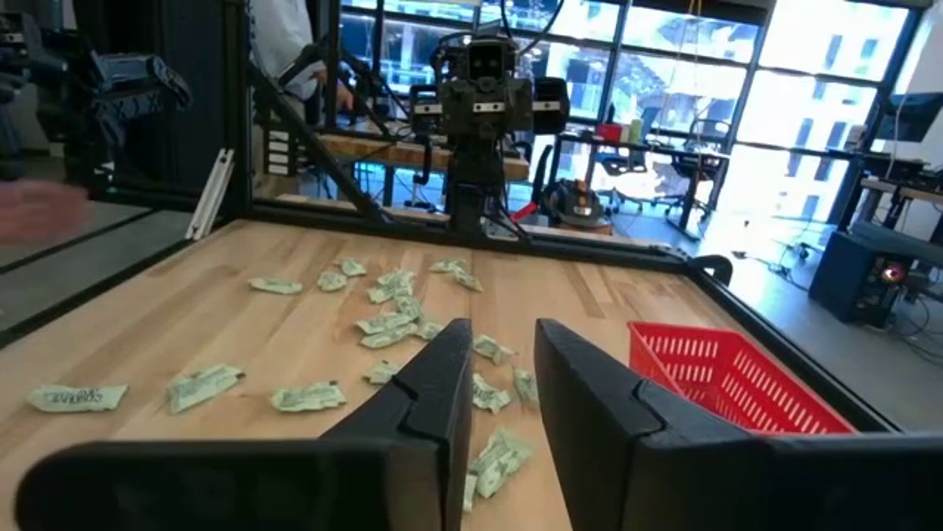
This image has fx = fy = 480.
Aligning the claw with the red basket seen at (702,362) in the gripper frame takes 20.9 cm to the right and 18.8 cm down.
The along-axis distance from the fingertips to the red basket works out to 29.3 cm.
